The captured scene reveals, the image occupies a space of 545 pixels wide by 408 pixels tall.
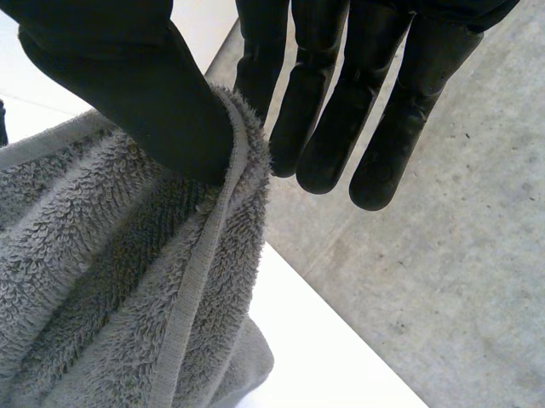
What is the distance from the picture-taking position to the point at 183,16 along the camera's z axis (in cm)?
78.6

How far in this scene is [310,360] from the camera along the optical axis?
52.8 centimetres

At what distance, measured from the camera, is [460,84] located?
2.021 feet

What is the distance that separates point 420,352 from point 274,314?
0.934ft

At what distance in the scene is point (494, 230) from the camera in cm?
57.0

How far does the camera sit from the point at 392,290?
64.8 centimetres

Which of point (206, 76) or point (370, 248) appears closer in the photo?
point (370, 248)

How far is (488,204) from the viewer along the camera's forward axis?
578 mm

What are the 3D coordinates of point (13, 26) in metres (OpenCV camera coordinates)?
(-0.455, -0.310, 0.591)

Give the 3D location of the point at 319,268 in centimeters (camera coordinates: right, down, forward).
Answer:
(10.9, 14.5, 72.8)

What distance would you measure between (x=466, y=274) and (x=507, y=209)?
0.426ft

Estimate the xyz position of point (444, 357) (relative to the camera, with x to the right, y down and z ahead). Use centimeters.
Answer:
(31.3, 28.0, 59.4)

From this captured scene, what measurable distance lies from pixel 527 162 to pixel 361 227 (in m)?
0.301

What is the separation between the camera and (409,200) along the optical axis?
0.646m

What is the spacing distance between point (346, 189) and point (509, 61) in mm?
362

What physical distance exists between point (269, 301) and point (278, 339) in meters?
0.083

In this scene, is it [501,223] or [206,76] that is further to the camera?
[206,76]

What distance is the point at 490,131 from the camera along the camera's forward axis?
1.917ft

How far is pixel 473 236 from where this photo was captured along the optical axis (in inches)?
23.04

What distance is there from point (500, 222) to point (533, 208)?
0.051 metres
